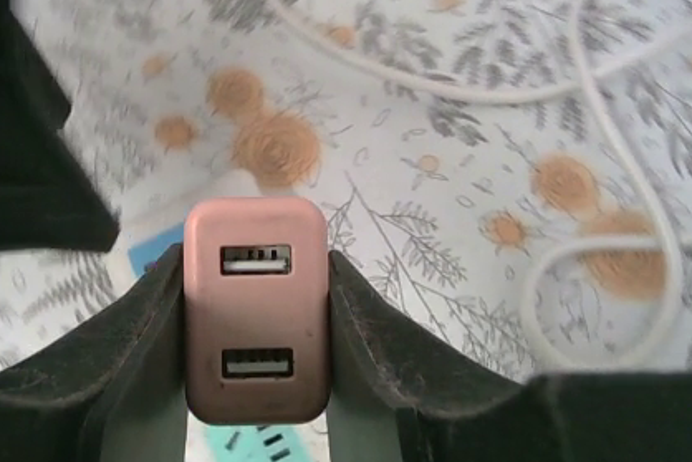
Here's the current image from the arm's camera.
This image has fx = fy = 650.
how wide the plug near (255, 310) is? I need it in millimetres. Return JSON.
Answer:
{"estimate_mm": 22}
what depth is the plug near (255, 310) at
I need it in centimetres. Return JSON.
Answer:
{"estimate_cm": 11.0}
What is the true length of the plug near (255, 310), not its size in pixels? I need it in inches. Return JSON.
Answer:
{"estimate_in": 1.5}
